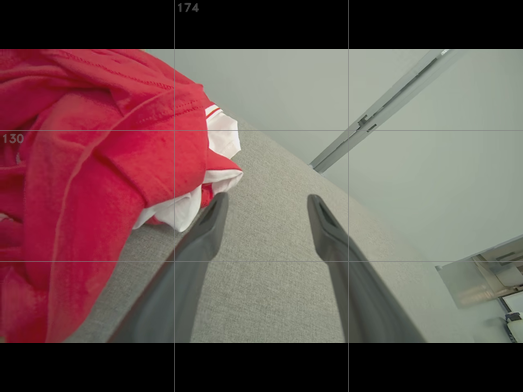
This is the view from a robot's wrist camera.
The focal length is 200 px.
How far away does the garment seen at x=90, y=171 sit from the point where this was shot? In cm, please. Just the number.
10.1
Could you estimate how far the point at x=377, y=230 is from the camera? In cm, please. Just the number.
45.5
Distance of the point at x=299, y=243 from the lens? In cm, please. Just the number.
25.6
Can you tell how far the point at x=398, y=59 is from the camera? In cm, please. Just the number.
53.7
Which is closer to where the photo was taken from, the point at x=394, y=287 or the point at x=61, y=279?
point at x=61, y=279
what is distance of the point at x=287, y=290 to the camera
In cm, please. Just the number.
20.7
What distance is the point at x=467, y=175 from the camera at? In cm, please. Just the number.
71.5
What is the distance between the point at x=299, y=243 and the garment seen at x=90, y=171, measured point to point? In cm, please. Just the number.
22.2
